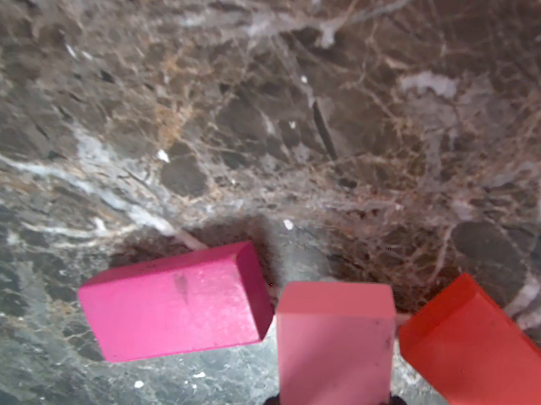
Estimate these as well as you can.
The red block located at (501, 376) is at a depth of 8.2 cm.
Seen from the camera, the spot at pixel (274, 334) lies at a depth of 11.8 cm.
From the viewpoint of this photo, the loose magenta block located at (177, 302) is 11.0 cm away.
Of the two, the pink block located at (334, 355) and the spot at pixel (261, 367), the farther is the spot at pixel (261, 367).
